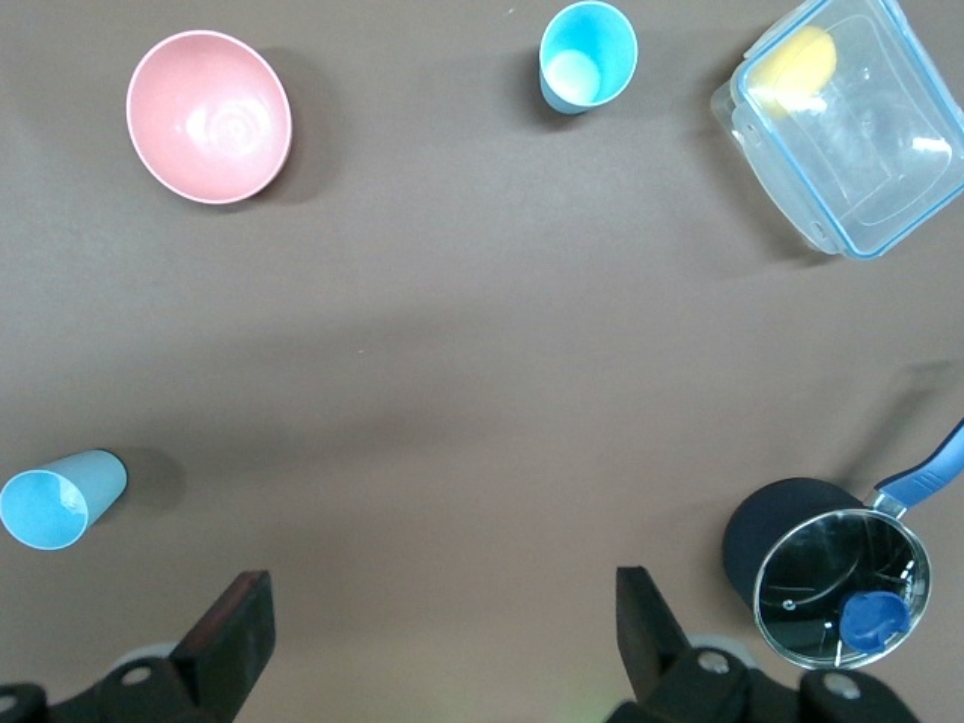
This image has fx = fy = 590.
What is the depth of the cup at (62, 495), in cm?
55.3
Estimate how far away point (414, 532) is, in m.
0.621
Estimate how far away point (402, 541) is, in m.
0.623
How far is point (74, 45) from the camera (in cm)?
51.3
